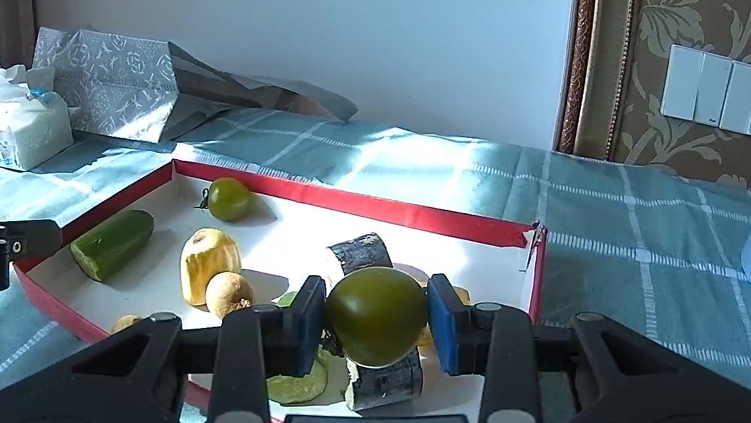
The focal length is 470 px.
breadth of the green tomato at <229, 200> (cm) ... 3.5
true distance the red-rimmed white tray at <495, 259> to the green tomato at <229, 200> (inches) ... 8.0
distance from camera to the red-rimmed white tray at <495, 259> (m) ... 0.307
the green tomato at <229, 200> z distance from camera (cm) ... 34.9
